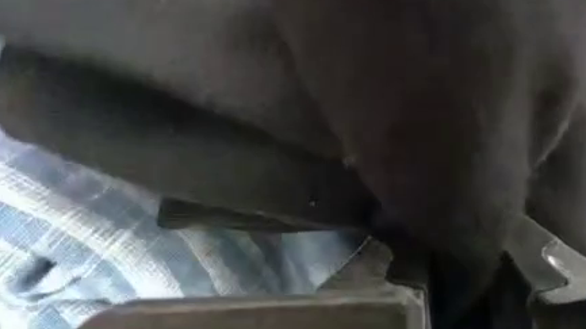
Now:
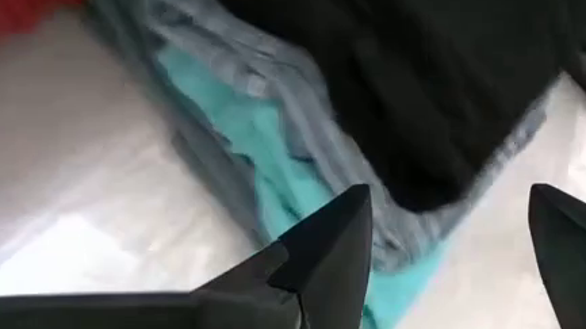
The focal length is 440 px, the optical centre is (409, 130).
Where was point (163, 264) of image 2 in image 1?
out of view
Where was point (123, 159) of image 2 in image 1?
out of view
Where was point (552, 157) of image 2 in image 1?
hidden
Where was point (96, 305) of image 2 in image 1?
on the gripper
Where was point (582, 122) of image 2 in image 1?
hidden
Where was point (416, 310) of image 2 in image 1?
out of view
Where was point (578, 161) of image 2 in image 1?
hidden
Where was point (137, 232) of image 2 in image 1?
out of view
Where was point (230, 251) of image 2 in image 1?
out of view
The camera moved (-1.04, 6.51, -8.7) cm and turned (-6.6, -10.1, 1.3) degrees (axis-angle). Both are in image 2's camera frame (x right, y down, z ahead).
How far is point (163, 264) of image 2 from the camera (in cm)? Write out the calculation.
In image 1: out of view, so can't triangulate
Depth by eye ≈ 26.6 cm
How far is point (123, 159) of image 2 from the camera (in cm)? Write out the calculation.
In image 1: out of view, so can't triangulate
Depth by eye ≈ 27.3 cm
